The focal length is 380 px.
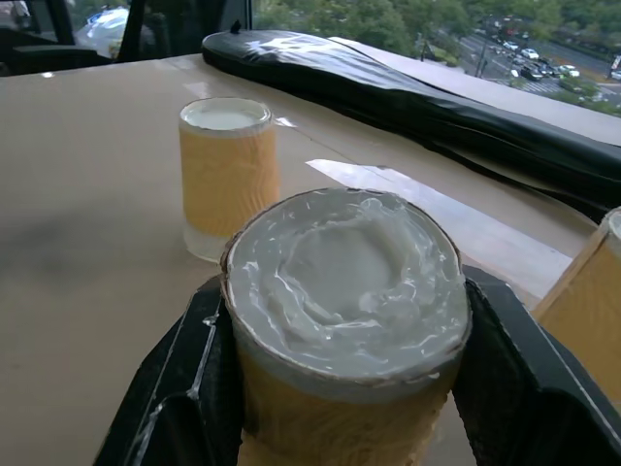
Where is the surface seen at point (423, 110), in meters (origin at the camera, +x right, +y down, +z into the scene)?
(0.128, -0.136, 0.420)

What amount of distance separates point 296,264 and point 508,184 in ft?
1.112

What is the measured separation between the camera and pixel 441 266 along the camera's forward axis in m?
0.077

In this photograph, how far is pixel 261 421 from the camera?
0.239ft

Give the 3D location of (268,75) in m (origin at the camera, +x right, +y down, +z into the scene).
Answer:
(-0.054, -0.221, 0.532)

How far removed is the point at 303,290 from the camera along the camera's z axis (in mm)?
73

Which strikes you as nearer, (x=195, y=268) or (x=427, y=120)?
(x=195, y=268)

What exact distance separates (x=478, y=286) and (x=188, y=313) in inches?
2.21

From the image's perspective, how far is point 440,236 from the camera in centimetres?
8.1

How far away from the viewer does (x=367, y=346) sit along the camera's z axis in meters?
0.065

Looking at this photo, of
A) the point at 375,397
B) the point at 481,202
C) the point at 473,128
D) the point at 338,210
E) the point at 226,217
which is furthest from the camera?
the point at 473,128

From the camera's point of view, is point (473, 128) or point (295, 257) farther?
point (473, 128)

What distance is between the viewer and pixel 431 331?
0.221 feet

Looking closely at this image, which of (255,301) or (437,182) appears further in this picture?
(437,182)

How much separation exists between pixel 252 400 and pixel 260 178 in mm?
158

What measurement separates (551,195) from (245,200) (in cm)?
29.0

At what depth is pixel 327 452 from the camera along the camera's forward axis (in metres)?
0.071

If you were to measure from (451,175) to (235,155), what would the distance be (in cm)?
23.0

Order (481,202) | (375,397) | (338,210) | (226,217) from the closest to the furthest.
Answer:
(375,397) < (338,210) < (226,217) < (481,202)

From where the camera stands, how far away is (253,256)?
0.077 metres

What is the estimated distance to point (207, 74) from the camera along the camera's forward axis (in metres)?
0.556

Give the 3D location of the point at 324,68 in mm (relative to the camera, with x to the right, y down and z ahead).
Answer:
(23, -216, 499)
